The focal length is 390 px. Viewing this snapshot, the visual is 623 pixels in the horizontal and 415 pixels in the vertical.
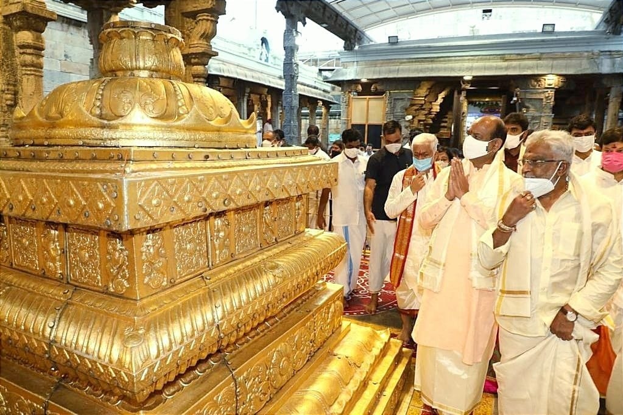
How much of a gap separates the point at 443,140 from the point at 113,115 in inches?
636

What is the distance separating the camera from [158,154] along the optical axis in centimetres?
113

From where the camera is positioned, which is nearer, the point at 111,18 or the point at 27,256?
the point at 27,256

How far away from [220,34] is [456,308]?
14.2 m

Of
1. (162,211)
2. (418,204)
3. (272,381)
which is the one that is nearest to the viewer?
(162,211)

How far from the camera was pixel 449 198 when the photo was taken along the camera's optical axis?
2.17 metres

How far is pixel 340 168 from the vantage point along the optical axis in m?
4.07

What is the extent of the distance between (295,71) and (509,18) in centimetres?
1186

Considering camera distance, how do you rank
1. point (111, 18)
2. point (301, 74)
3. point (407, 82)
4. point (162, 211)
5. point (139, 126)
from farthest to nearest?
point (301, 74)
point (407, 82)
point (111, 18)
point (139, 126)
point (162, 211)

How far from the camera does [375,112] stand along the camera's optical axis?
13516mm

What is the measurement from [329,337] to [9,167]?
1.61 metres

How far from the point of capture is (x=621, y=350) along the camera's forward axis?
7.39 feet

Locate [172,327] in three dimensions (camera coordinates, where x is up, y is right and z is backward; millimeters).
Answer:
(-346, -400, -1117)

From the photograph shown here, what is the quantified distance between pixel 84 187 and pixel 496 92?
17515 millimetres

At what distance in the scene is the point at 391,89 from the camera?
13055 millimetres

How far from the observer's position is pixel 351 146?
4.11m

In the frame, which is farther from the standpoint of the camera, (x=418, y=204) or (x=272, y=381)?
(x=418, y=204)

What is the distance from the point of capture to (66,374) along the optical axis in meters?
1.26

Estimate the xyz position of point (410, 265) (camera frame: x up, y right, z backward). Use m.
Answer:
(-0.46, 0.79, -3.12)

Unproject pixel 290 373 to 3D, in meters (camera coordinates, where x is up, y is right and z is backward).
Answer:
(-0.72, -0.09, -1.68)

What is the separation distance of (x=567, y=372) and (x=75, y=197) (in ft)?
6.79

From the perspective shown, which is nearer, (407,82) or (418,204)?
(418,204)

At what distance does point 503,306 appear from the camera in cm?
179
